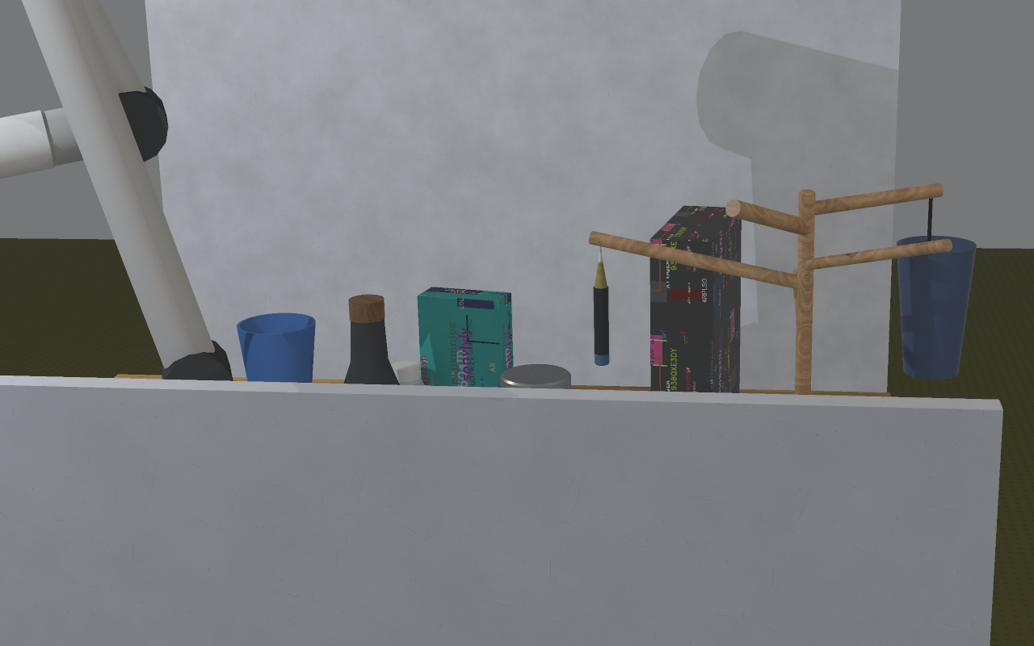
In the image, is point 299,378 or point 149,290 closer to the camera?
point 149,290

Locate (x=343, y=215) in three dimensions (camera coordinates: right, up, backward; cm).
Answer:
(-22.2, 13.8, -210.6)

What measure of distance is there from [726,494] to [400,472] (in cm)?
20.7

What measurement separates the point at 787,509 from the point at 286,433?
321mm

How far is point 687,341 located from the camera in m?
1.658

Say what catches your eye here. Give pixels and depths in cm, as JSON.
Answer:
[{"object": "box", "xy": [695, 306], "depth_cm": 164.5}]

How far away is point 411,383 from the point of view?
166.8 cm

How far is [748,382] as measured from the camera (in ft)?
6.834

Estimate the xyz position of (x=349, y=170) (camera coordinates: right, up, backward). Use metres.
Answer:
(-0.213, 0.193, -2.089)

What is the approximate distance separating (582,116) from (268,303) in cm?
48.4

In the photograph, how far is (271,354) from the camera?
1.737m

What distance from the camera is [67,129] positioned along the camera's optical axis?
4.620 feet

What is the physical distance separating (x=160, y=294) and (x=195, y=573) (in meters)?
0.402

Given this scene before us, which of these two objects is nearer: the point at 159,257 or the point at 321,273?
the point at 159,257

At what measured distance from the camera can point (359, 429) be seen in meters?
1.049

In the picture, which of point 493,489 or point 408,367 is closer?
point 493,489

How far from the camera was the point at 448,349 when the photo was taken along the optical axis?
1.686m

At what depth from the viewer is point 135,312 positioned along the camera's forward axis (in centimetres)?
542.7
